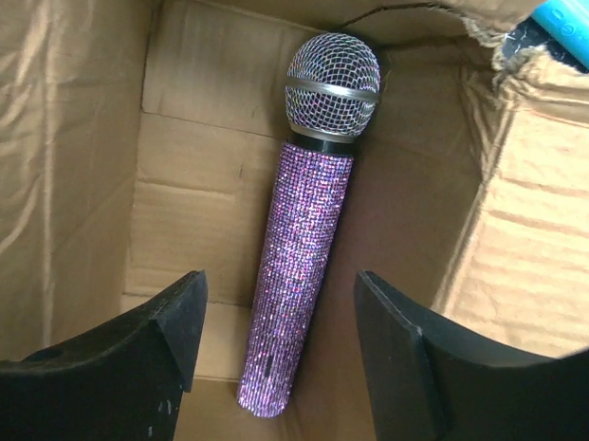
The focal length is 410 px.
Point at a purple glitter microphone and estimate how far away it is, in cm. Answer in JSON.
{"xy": [333, 73], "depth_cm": 20.3}
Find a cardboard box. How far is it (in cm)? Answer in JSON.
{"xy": [517, 151], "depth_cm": 13.5}
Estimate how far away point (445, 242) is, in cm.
15.3
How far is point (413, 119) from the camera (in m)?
0.184
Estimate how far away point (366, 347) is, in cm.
12.9
